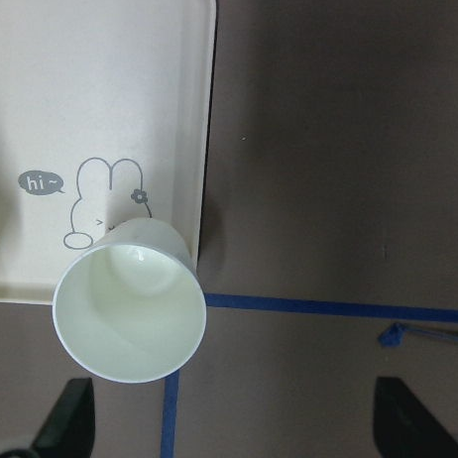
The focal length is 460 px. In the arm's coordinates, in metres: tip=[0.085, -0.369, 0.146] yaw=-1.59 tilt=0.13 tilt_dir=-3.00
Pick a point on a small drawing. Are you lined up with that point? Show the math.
Small drawing: at (113, 195)
Where the gripper would land: (217, 251)
Error right in the image ≈ -0.068 m
Error up in the image ≈ 0.041 m
Image right, in the arm's axes = (cos(yaw), sin(yaw)) = (cos(-1.59), sin(-1.59)) = (-0.019, -1.000)
Image up, in the arm's axes = (-sin(yaw), cos(yaw)) = (1.000, -0.019)
Move = error right × image right + error up × image up = -0.068 × (-0.019, -1.000) + 0.041 × (1.000, -0.019) = (0.042, 0.067) m
Target = tip + move = (0.085, -0.369) + (0.042, 0.067) = (0.127, -0.302) m
Distance to move = √(0.042² + 0.067²) = 0.079 m
Lined up (within 0.02 m)? 0.079 ≥ 0.02, so no
